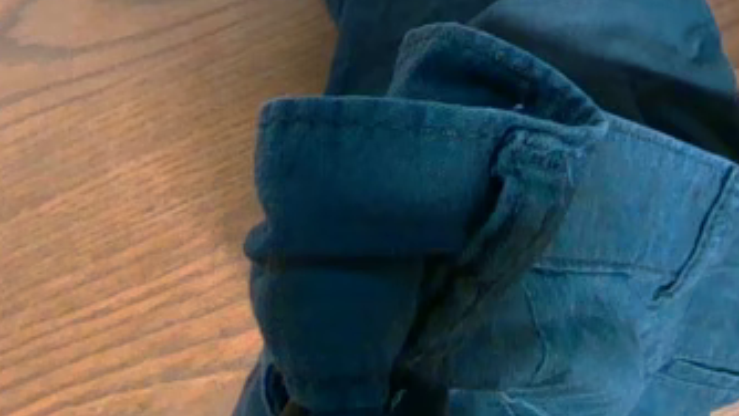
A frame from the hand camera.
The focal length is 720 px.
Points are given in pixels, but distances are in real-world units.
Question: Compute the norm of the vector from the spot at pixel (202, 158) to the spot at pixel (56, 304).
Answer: around 11.9 centimeters

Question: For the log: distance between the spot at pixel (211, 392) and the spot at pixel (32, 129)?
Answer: around 19.7 centimeters

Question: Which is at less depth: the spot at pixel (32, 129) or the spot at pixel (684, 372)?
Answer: the spot at pixel (684, 372)

